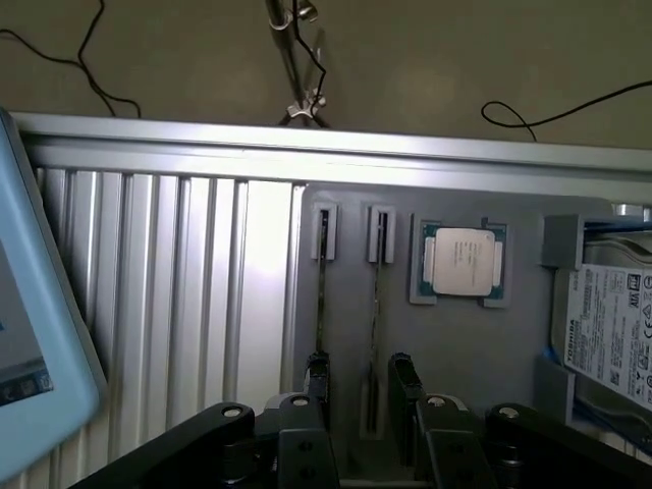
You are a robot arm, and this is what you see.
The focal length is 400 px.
Relative to the camera, the ram @ (375, 307) sits at a depth of 10.3 in.
The vector from the ram @ (375, 307) to the CPU @ (464, 259) has a length of 2.5 in.
The distance between the camera and the surface at (14, 281) comes out to 9.3 in.
The surface at (259, 64) is farther from the camera than the CPU @ (464, 259) by 34.6 in.
From the camera's viewpoint, the farther of the surface at (350, 133) and the surface at (338, 36) is the surface at (338, 36).
The distance from the camera to the surface at (354, 41) is 44.5 in.
The range from the camera to the surface at (457, 102) is 44.5 in.
From the viewpoint of this photo, the surface at (535, 156) is 10.6 in away.
